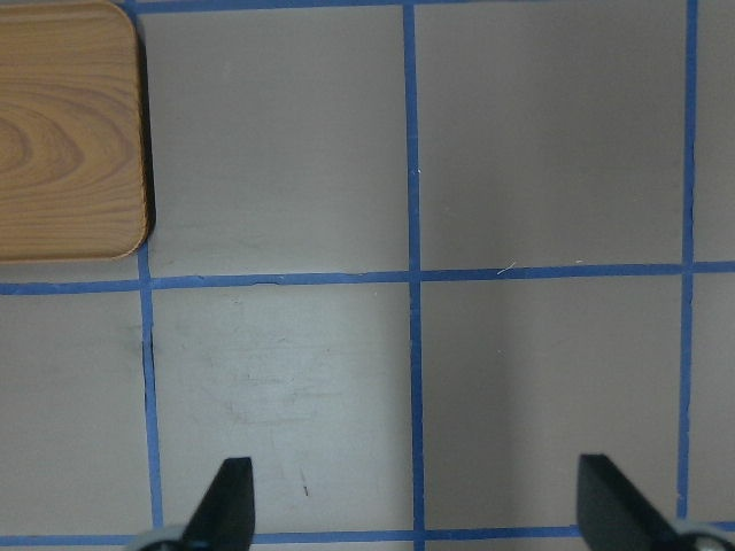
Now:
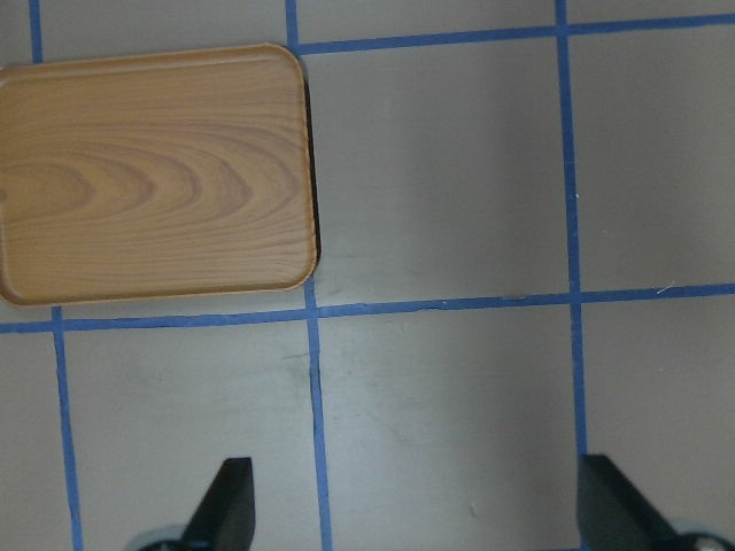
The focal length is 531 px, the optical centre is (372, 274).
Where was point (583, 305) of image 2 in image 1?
[423, 284]
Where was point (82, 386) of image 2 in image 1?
out of view
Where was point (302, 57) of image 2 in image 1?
[139, 17]
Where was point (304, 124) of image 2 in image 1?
[137, 86]
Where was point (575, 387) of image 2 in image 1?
[413, 367]
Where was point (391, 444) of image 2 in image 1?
[224, 421]
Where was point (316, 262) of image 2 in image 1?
[147, 231]
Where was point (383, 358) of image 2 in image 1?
[217, 333]
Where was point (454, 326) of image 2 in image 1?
[291, 302]
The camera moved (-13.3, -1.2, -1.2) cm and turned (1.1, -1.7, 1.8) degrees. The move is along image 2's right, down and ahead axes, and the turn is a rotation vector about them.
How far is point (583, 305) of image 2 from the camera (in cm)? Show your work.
In image 1: (423, 284)
Lens distortion: small
Corrected for the turn = (423, 284) rotated by (-1.1, 1.7, -1.8) degrees = (439, 292)
Shift in x = 439 − 583 = -144 px
Pixels from centre = 439 − 372 = 67 px
Depth = (focal length × move right − pixels from centre × move ahead) ÷ shift = (531 × (-13.3) − 67 × (-1.2)) ÷ (-144) = (-7062.3 − (-80.4)) ÷ (-144) = -6981.9 ÷ (-144) = 48.5 cm
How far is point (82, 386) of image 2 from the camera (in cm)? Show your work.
In image 1: out of view, so can't triangulate
Depth ≈ 50.8 cm
